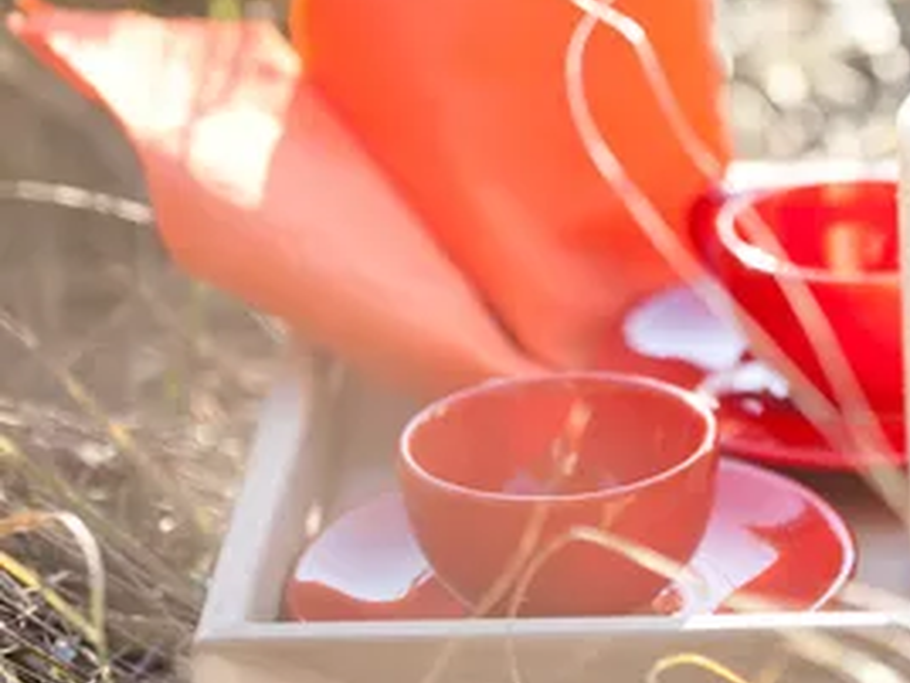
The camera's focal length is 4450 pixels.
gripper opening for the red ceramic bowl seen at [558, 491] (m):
0.078
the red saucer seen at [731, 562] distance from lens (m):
1.144
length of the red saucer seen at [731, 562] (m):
0.145
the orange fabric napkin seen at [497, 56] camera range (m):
1.284
